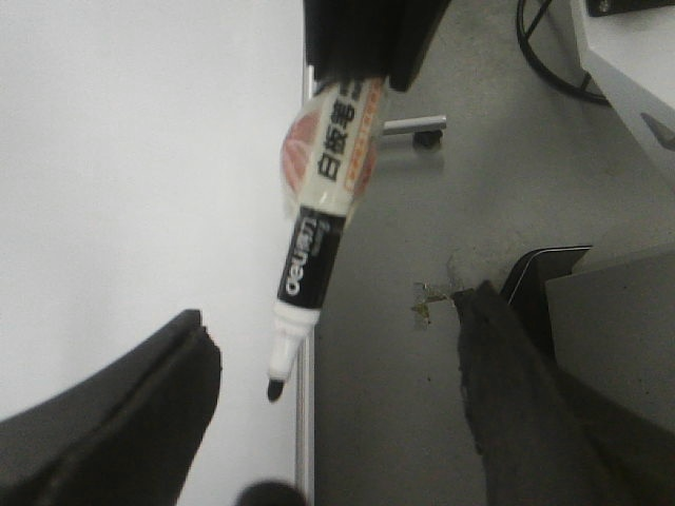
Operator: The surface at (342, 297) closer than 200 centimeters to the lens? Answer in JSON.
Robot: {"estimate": true}
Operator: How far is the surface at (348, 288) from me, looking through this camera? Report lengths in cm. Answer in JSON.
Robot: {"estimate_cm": 109.1}
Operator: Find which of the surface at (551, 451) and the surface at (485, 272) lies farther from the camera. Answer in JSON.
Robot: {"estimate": "surface at (485, 272)"}
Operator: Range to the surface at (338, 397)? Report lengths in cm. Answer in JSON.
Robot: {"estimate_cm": 102.9}
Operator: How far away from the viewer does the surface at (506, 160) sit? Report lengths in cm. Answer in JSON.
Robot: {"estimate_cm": 112.8}
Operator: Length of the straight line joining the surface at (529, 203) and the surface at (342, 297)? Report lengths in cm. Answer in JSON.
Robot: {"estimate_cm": 43.9}
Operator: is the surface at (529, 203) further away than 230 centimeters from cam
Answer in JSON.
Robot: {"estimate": false}
